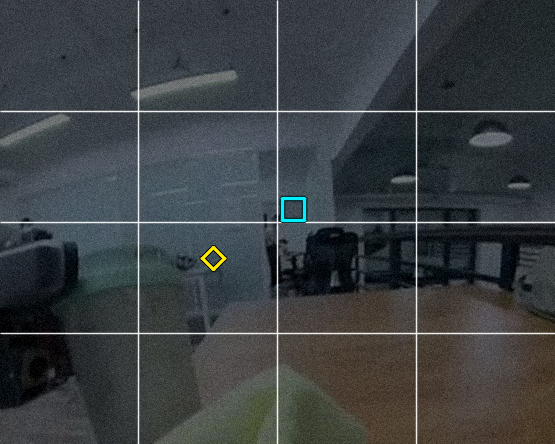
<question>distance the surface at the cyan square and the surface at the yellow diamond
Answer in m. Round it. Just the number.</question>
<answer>1.5</answer>
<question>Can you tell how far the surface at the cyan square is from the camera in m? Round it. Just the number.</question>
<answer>4.7</answer>
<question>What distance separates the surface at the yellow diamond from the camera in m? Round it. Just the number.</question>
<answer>4.2</answer>
